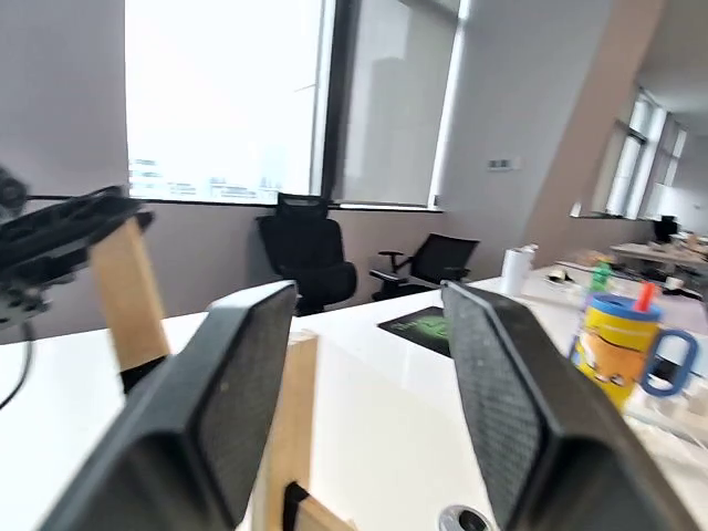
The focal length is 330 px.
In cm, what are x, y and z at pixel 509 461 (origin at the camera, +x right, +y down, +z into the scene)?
(2.8, 3.4, 6.3)

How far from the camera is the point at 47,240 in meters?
0.184

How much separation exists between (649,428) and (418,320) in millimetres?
491

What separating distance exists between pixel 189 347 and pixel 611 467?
7.2 centimetres

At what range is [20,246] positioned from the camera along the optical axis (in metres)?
0.181

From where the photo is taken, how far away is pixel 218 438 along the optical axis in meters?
0.060

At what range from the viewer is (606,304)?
45.1 centimetres

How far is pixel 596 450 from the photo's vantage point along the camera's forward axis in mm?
49

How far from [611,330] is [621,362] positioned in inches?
1.69

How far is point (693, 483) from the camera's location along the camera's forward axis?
408 mm

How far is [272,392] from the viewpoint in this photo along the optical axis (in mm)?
84

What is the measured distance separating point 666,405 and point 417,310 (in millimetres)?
557

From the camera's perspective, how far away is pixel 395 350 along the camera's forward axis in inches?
28.36

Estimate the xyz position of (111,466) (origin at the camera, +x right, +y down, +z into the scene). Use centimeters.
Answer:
(-3.5, 2.6, 4.7)

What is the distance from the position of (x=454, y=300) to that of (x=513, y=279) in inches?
46.20

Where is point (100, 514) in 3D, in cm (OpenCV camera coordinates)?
(-3.5, 3.2, 4.5)

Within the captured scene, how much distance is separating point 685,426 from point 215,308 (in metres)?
0.698

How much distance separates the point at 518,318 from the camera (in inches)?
2.75
